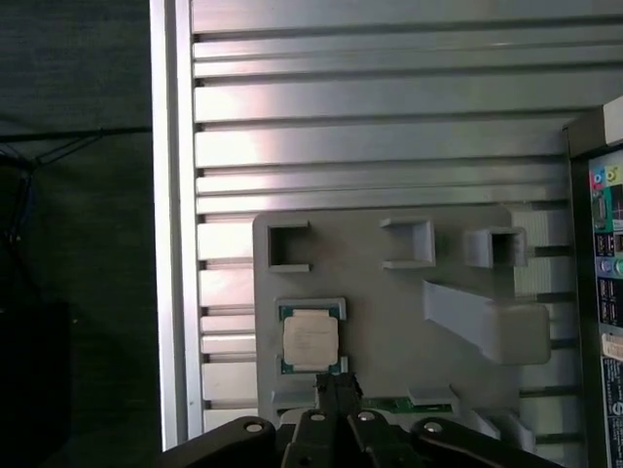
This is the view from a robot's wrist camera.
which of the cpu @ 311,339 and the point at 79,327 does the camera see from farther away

The point at 79,327

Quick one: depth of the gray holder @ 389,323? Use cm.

Roughly 32 centimetres

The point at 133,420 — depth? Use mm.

Roughly 1132 millimetres

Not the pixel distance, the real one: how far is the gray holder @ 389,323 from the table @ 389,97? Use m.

Roughly 0.19 metres

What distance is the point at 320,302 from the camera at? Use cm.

Roughly 31 centimetres

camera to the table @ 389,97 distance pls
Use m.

Roughly 0.33 metres

